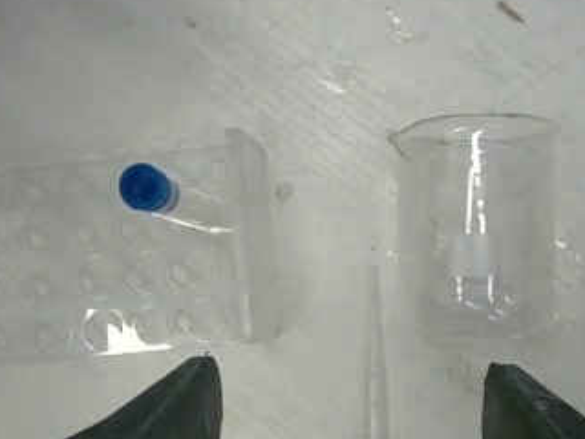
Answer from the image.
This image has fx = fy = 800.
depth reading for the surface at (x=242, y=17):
32.1 cm
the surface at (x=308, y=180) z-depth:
31.0 cm
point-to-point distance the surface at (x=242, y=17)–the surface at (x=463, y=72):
8.9 cm
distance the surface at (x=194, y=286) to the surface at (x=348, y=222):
6.5 cm
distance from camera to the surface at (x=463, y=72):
30.3 cm
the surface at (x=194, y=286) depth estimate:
31.5 cm
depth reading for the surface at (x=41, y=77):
33.4 cm
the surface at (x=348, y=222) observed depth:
30.6 cm
